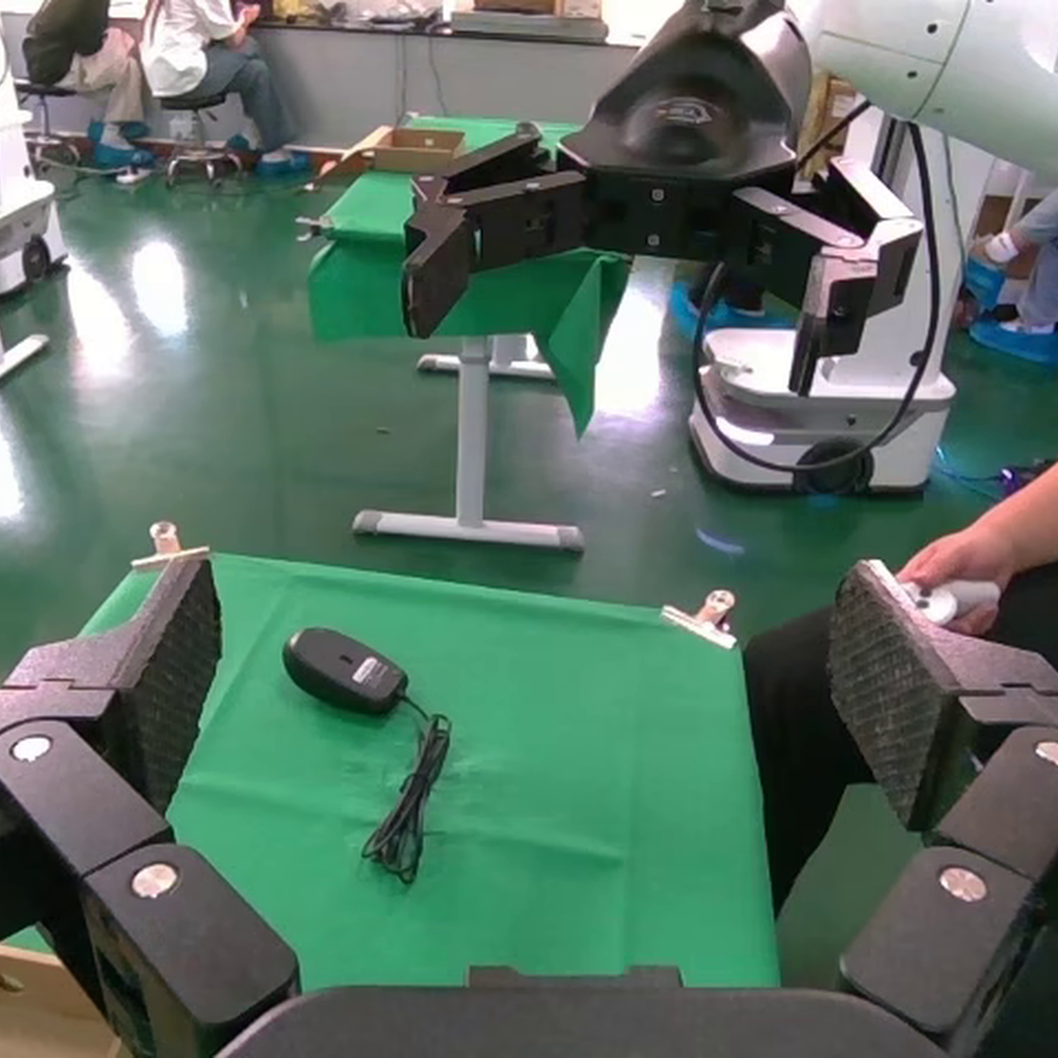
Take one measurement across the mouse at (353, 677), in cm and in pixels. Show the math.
True size: about 10.9 cm
Endpoints: (285, 643), (398, 700)
Apparent size = sqrt((398 - 285)^2 + (700 - 643)^2) = 127 px
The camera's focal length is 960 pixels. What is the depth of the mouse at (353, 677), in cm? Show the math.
Distance = focal length * true size / apparent size = 960 * 10.9 / 127 = 82.4 cm
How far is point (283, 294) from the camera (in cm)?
407.0
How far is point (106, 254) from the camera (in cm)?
440.4
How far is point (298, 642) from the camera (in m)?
0.814
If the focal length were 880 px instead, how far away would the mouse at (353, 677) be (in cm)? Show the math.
Distance = focal length * true size / apparent size = 880 * 10.9 / 127 = 75.5 cm
